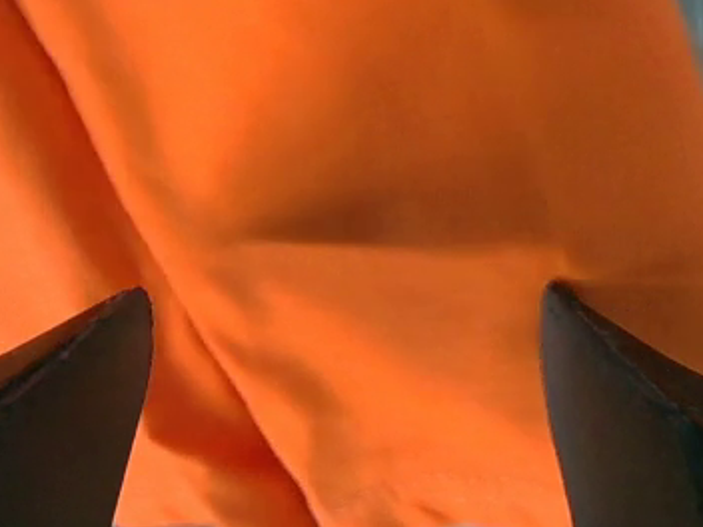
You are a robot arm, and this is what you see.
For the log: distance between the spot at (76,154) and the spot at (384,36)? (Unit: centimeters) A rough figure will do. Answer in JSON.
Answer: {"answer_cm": 7}
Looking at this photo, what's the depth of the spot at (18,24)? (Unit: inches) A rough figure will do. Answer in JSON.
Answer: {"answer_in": 6}
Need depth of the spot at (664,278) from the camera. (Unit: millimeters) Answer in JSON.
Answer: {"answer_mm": 128}
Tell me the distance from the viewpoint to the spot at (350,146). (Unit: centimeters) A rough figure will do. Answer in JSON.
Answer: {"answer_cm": 14}
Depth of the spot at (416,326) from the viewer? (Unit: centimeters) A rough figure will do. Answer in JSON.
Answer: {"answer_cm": 16}
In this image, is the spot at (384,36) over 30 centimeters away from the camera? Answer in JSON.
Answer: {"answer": false}
